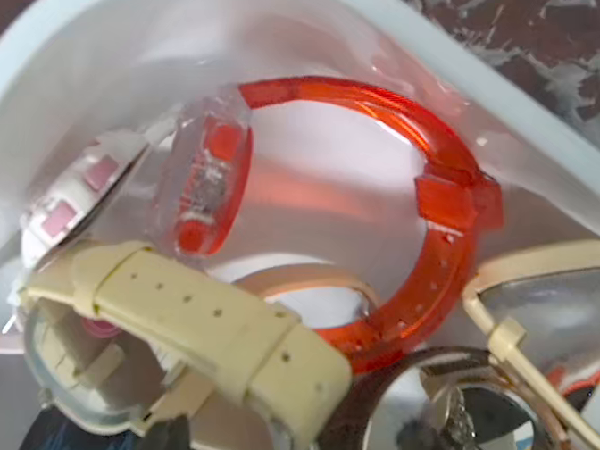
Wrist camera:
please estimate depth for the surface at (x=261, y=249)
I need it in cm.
17.0 cm

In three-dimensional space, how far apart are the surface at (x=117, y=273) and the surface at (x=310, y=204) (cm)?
6.6 cm

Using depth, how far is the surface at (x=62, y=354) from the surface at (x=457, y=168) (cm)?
9.8 cm

